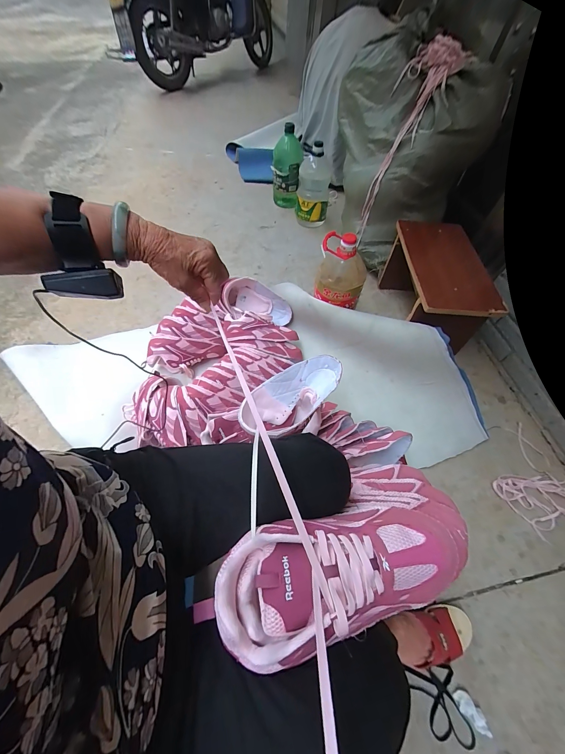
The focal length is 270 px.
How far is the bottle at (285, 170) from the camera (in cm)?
148.7
